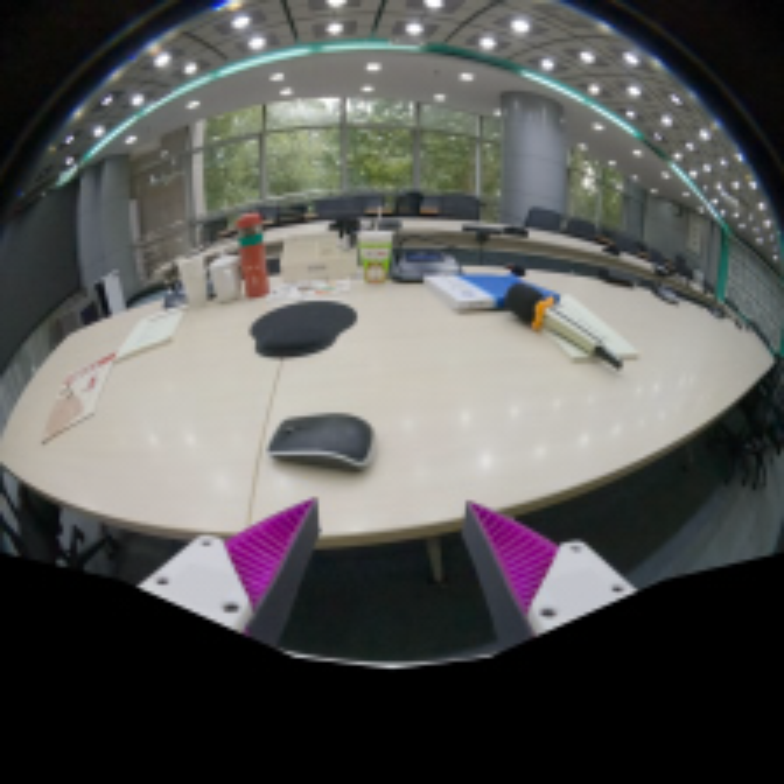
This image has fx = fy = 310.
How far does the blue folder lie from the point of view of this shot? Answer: 69.9 centimeters
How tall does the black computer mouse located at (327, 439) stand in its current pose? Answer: 2.7 centimeters
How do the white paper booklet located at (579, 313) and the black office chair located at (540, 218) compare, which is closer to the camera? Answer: The white paper booklet
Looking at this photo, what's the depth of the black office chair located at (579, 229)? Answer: 319.7 centimeters
